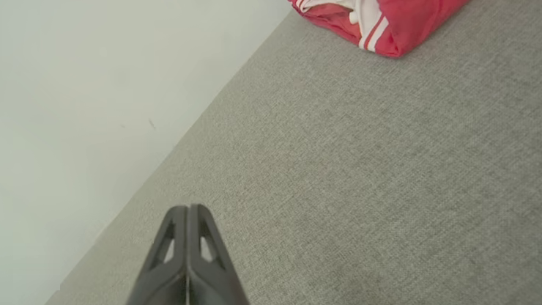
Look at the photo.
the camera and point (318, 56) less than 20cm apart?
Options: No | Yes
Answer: No
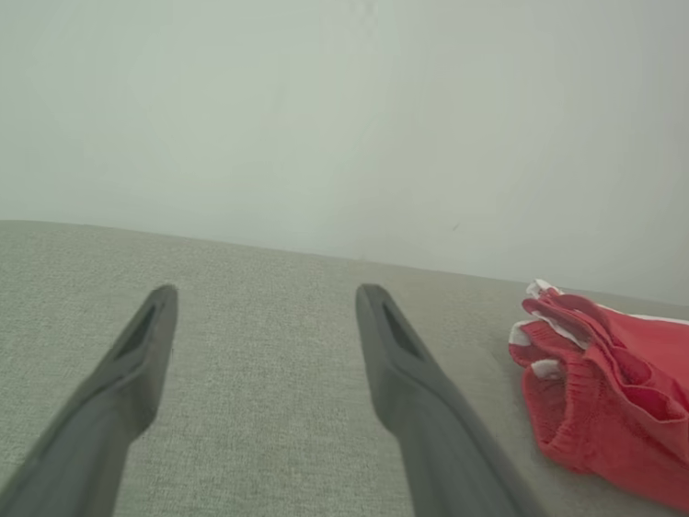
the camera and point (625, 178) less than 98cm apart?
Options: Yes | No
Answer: Yes
